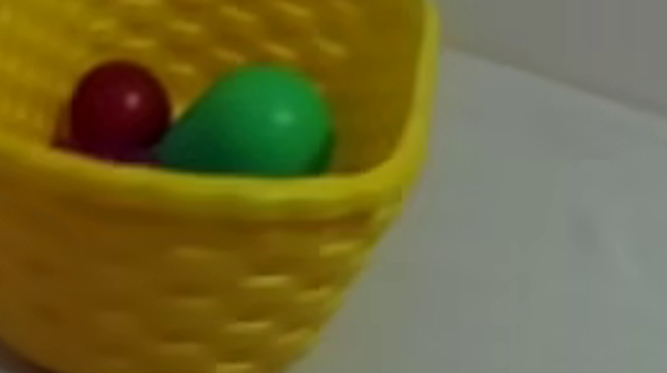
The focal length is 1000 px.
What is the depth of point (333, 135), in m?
0.446
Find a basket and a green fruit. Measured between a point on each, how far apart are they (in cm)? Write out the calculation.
Basket: at (158, 279), depth ≈ 31.5 cm
Green fruit: at (253, 127), depth ≈ 41.8 cm
Difference in the image plane ≈ 7.1 cm
Depth difference = 41.8 - 31.5 = 10.3 cm
Total distance = √(difference in the image plane² + depth difference²) = √(7.1² + 10.3²) = 12.5 cm
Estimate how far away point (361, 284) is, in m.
0.452
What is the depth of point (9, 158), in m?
0.286
